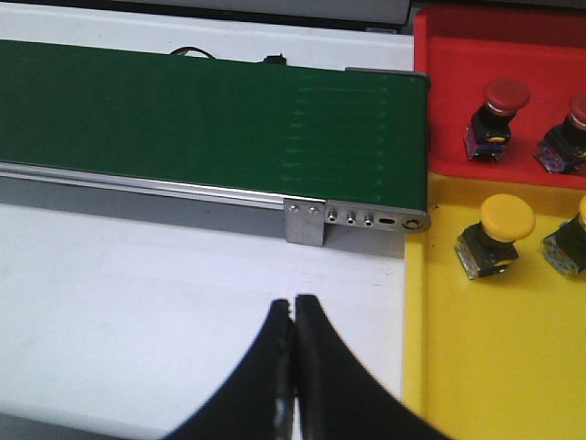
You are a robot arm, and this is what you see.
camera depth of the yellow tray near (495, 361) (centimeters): 34
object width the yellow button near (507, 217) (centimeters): 4
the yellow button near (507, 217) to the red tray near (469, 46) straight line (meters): 0.30
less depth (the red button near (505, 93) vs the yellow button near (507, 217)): yellow button
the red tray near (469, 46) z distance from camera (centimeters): 54
